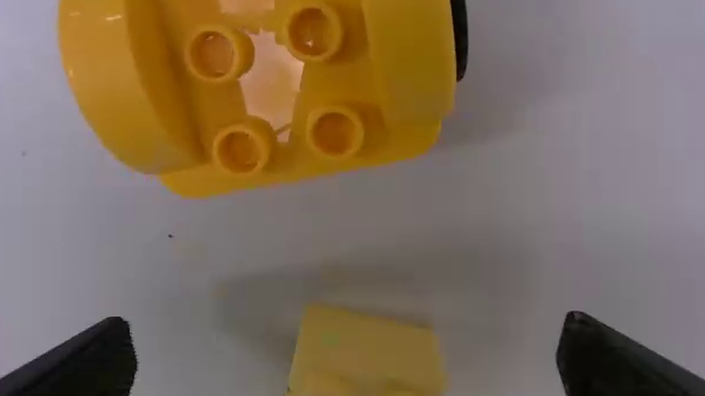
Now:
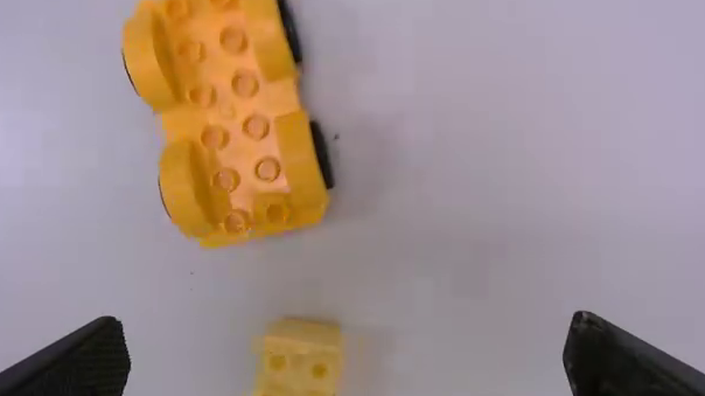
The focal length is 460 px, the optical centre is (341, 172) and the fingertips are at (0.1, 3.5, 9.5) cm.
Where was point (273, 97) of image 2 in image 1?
out of view
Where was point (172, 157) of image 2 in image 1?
out of view
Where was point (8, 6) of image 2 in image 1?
out of view
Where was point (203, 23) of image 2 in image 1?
out of view
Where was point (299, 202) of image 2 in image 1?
[390, 112]
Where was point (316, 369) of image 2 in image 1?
out of view
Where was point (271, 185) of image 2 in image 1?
[325, 67]
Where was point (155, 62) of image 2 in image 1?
out of view
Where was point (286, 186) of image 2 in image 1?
[361, 71]
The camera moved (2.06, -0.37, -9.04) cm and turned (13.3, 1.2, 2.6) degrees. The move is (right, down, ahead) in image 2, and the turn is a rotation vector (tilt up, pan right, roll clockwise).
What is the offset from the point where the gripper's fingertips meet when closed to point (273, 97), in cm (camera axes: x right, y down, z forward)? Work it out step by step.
In image 1: out of view, so can't triangulate
Estimated depth ≈ 16.2 cm
Right of the camera = (x − centre x) × depth ÷ focal length = (273 − 341) × 16.2 ÷ 460 = -2.4 cm
Down from the camera = (y − centre y) × depth ÷ focal length = (97 − 172) × 16.2 ÷ 460 = -2.6 cm
Offset = (right, down, depth) − fingertips = (-2.4, -2.6, 16.2) − (0.1, 3.5, 9.5) = (-2.5, -6.1, 6.7) cm
If I closed now, would that point be between the fingertips? no
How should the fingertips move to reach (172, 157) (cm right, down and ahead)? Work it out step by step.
In image 1: out of view, so can't triangulate
Estimated depth ≈ 15.7 cm
Right of the camera = (x − centre x) × depth ÷ focal length = (172 − 341) × 15.7 ÷ 460 = -5.8 cm
Down from the camera = (y − centre y) × depth ÷ focal length = (157 − 172) × 15.7 ÷ 460 = -0.5 cm
Offset = (right, down, depth) − fingertips = (-5.8, -0.5, 15.7) − (0.1, 3.5, 9.5) = (-5.9, -4.0, 6.2) cm
If I closed now, would that point be between the fingertips? no
